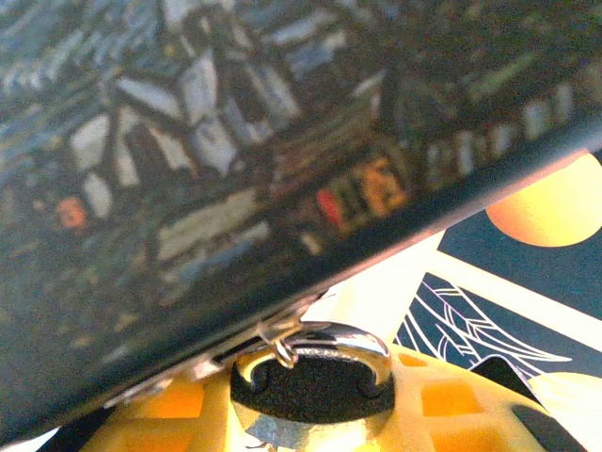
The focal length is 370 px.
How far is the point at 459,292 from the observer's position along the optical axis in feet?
2.092

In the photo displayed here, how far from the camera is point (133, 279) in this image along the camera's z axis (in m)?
0.051

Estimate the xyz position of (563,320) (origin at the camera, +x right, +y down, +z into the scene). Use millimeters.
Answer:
(411, 143, 572)

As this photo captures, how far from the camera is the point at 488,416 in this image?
6.0 cm

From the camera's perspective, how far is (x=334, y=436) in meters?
0.067

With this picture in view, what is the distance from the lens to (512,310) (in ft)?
1.978

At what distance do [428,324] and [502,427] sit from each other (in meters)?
0.639

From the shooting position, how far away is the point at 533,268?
1.967ft

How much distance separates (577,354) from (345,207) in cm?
68.6

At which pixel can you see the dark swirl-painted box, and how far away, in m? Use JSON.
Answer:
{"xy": [235, 169], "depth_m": 0.051}

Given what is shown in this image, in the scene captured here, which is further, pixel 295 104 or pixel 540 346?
pixel 540 346

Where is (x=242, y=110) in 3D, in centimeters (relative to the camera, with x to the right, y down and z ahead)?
(-0.8, -1.6, 5.1)

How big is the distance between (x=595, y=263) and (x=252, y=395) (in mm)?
683

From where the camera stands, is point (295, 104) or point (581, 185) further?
point (581, 185)

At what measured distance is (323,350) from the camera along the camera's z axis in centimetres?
6.7

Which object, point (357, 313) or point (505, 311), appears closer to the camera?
point (505, 311)

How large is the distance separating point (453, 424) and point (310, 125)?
0.051 m

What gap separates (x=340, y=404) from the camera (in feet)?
0.221
